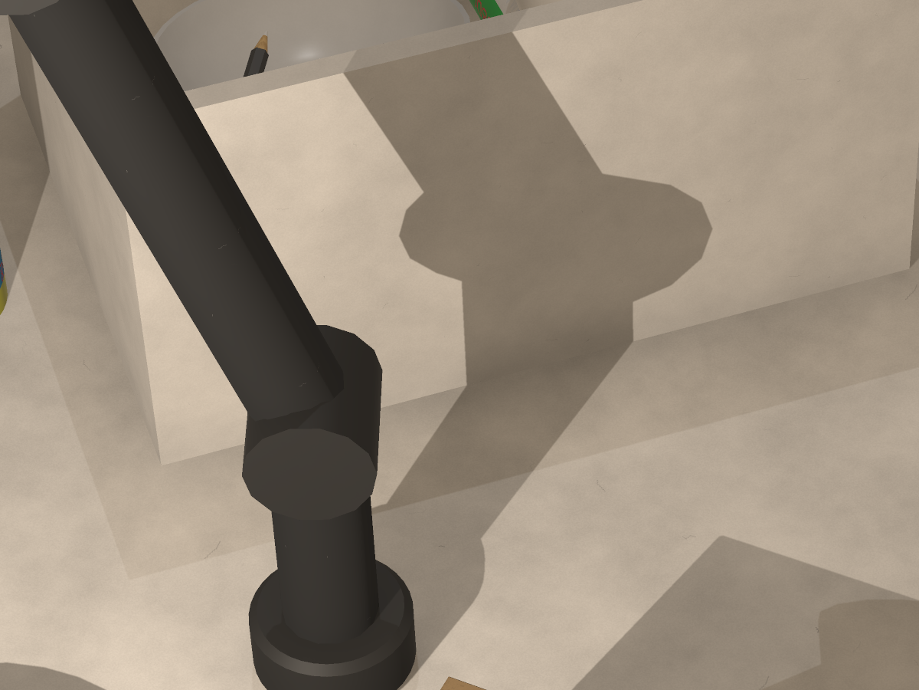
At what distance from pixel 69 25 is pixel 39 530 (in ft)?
1.370

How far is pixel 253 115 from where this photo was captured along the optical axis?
1.593 metres

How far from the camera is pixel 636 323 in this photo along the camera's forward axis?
1.768m

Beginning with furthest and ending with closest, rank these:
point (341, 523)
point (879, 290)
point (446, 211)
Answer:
point (879, 290)
point (446, 211)
point (341, 523)

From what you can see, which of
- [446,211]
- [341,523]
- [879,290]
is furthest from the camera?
[879,290]

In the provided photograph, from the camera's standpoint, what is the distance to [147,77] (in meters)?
1.372

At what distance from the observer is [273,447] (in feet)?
4.890

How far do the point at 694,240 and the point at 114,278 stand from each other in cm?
28.8

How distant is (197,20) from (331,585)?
41.2cm

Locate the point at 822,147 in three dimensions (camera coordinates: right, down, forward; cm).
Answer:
(17.9, -9.7, 172.7)

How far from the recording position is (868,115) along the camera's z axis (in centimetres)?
172.2

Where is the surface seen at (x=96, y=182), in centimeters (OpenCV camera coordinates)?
(-17.6, -7.8, 169.2)

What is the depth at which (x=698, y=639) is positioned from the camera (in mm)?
1634

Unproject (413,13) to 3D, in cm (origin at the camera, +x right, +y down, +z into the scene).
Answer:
(-2.5, -17.6, 186.2)

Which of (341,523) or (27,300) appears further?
(27,300)

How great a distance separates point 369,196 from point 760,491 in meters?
0.241

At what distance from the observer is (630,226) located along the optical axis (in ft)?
5.644

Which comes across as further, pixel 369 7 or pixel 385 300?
pixel 369 7

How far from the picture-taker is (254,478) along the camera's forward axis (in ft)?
4.935

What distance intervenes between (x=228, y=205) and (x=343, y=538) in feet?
0.636

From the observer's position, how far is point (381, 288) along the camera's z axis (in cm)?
169.3

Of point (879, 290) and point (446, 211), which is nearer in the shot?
point (446, 211)

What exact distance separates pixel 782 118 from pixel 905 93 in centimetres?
6.5
